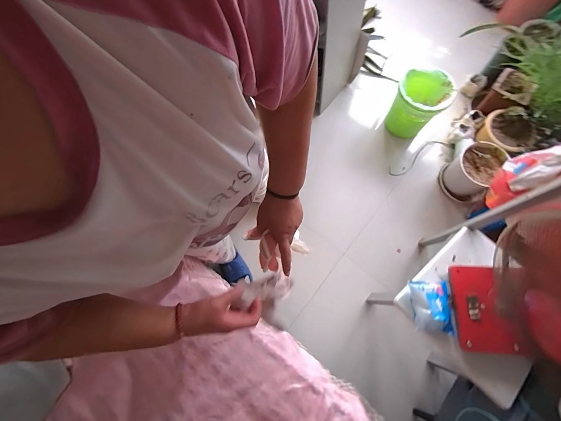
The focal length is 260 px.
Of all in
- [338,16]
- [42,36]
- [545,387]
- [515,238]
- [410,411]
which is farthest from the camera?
[338,16]

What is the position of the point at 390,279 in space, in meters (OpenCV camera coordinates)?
(0.515, 0.322, 1.234)

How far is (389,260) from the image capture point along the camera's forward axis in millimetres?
1288

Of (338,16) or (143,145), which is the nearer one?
(143,145)

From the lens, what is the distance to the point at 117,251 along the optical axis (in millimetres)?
247

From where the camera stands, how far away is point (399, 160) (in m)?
1.470

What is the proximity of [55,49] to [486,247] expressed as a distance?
1098 mm

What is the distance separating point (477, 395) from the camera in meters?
0.926

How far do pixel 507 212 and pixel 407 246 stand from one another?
53.9 centimetres

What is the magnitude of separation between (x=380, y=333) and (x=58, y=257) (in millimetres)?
1373

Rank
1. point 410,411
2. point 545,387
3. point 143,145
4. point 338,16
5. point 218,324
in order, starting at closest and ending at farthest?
point 143,145 < point 218,324 < point 545,387 < point 410,411 < point 338,16

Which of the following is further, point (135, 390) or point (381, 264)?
point (381, 264)

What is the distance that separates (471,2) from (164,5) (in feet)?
8.107

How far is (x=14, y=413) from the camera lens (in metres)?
0.688

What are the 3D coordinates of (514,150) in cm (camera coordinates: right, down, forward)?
(109.8, -28.2, 123.8)

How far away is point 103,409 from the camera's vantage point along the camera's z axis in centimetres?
71.3

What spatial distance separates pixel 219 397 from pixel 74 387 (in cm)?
40.2

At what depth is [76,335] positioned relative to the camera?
1.179 feet

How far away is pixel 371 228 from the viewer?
141.6cm

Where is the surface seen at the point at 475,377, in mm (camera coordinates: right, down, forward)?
(577, 493, 780)

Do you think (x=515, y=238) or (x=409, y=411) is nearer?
(x=515, y=238)

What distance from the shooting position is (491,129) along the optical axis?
4.286ft

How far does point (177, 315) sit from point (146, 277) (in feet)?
0.445
